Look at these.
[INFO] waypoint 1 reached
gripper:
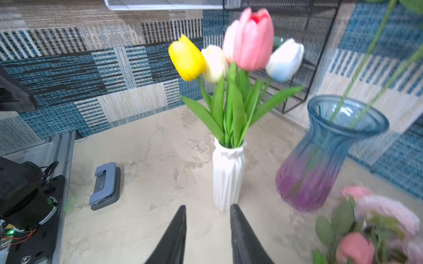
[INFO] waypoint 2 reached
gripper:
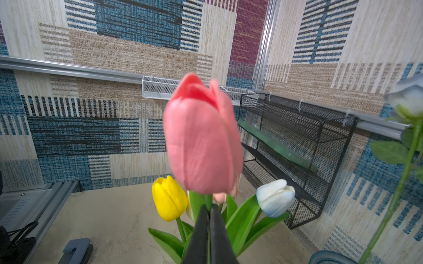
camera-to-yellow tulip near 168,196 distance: 16 centimeters
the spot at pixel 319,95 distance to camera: 46 centimeters
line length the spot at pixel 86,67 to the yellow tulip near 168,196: 51 centimeters
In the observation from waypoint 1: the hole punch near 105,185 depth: 36 centimeters
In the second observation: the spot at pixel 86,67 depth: 46 centimeters
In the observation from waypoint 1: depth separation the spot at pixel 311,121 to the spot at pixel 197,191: 13 centimeters
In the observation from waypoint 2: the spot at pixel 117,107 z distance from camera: 55 centimeters
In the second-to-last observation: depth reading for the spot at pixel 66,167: 44 centimeters
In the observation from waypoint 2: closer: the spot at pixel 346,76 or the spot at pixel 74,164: the spot at pixel 346,76
